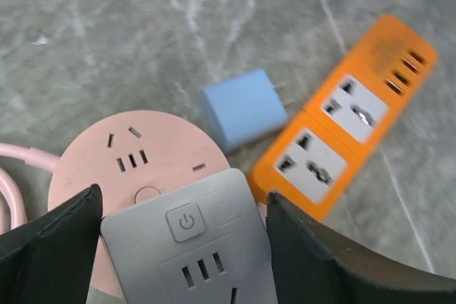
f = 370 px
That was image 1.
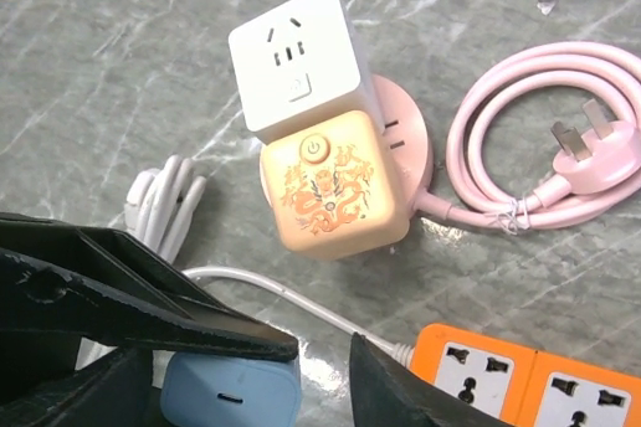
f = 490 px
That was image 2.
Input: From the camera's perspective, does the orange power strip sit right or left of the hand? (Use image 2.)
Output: right
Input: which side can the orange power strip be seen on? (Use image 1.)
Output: right
